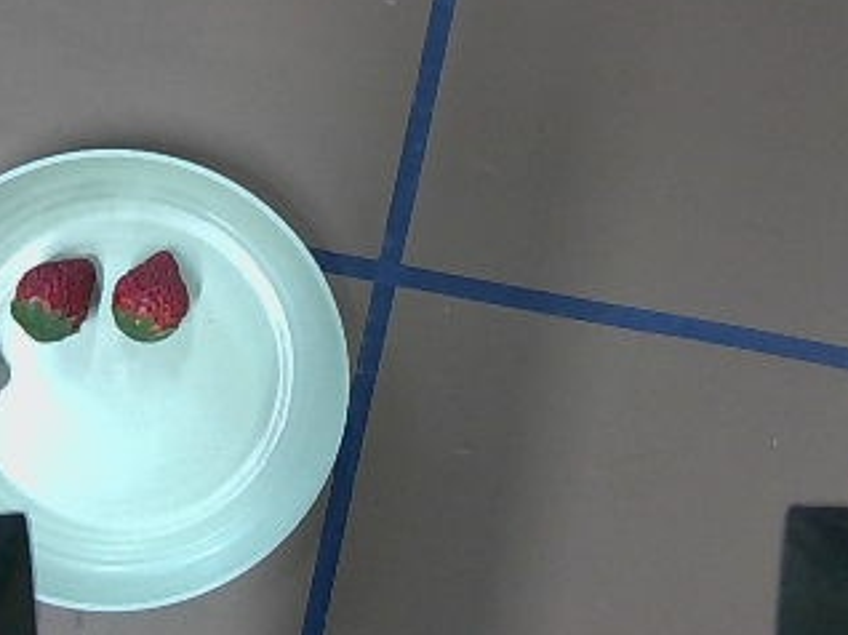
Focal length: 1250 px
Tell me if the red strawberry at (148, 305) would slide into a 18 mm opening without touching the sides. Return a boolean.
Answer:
False
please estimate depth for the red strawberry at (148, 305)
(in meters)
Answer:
Around 0.513 m.
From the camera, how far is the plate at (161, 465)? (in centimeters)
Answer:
Roughly 54.8 cm from the viewpoint.
